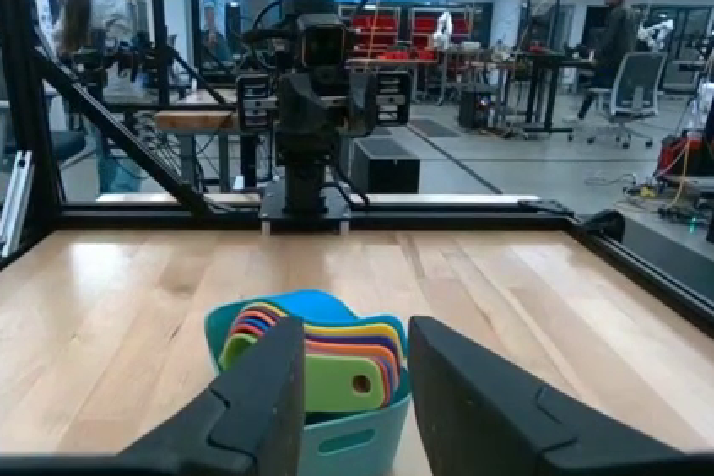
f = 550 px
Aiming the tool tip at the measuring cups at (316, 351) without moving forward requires 0.01 m left and 0.10 m down.
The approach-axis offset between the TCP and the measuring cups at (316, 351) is 0.17 m.
